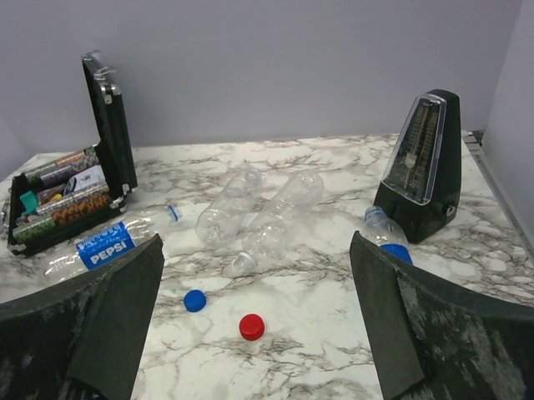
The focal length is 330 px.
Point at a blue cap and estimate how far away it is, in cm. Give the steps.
Pixel: (195, 299)
Endpoints: (184, 305), (205, 295)
Apparent span = √((205 − 184)² + (305 − 295)²) = 23 px
Actual span ≈ 3.0 cm
Depth = focal length × actual span / apparent span = 330 × 3.0 / 23 = 43.0 cm
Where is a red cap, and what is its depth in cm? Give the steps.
Pixel: (251, 325)
Endpoints: (251, 314), (251, 340)
Apparent span = 340 − 314 = 26 px
Actual span ≈ 3.1 cm
Depth = focal length × actual span / apparent span = 330 × 3.1 / 26 = 39.3 cm
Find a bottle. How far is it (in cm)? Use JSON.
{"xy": [219, 221], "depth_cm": 51.1}
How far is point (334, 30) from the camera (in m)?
0.62
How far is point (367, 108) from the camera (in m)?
0.71
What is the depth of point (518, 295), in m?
0.40
